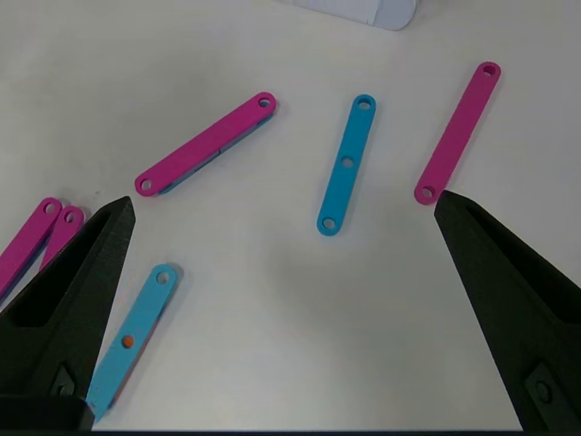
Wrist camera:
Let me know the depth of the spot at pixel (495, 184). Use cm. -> 30.1
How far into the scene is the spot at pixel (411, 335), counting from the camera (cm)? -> 27.1
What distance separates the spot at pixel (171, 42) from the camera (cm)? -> 34.4
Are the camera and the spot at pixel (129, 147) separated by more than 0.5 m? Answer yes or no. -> no
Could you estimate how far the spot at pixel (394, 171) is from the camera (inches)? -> 12.0
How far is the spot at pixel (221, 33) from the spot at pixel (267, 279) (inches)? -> 8.7
